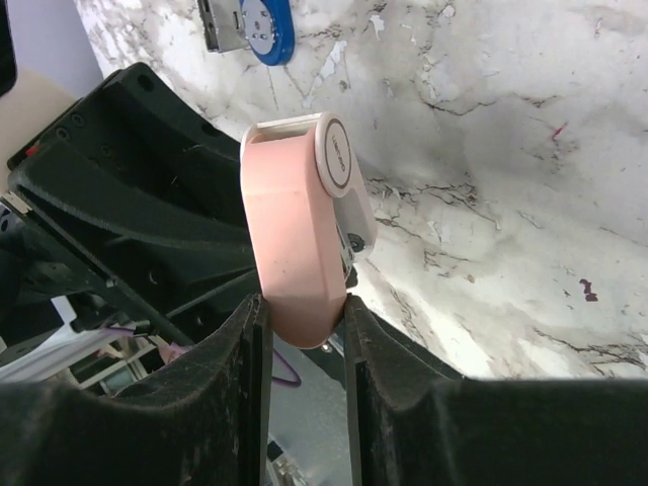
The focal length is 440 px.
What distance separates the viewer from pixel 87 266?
17.0 centimetres

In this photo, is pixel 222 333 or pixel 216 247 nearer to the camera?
pixel 222 333

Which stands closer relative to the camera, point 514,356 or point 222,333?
point 222,333

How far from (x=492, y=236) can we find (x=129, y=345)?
8.389ft

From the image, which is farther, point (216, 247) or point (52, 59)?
point (52, 59)

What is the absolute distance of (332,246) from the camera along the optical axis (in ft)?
0.42

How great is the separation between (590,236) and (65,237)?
186 millimetres

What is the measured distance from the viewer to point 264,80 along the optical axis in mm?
264

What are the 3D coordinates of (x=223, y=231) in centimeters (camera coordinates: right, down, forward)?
(-3.7, -0.4, 16.2)

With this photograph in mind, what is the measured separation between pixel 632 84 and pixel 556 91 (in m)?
0.02

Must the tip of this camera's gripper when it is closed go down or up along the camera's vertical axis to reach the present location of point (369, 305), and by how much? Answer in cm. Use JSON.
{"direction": "down", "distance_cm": 2.2}

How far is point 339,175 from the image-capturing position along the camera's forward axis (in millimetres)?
129

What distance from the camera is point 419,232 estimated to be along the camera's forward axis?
0.717 ft

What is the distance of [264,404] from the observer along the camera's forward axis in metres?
0.11

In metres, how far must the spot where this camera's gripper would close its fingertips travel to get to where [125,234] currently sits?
0.07

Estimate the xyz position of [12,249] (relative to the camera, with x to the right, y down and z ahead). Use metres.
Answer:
(-0.148, 0.003, 0.207)

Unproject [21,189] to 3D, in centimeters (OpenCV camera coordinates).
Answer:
(-10.1, -1.8, 14.5)

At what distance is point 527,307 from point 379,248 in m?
0.09

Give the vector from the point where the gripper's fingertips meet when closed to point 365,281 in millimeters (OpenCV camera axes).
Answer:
(31, 5, 133)

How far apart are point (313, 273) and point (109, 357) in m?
2.60

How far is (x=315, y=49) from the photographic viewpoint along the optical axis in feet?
0.71

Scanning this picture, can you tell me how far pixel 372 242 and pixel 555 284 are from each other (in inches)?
3.01

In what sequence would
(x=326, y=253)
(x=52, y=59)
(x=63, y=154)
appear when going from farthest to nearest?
1. (x=52, y=59)
2. (x=63, y=154)
3. (x=326, y=253)

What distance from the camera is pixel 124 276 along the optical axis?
0.548 feet

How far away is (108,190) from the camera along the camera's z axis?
0.15 metres

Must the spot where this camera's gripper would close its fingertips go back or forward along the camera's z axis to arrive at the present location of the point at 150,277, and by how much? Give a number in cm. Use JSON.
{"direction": "forward", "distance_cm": 2.6}

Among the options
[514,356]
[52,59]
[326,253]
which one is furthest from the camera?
[52,59]
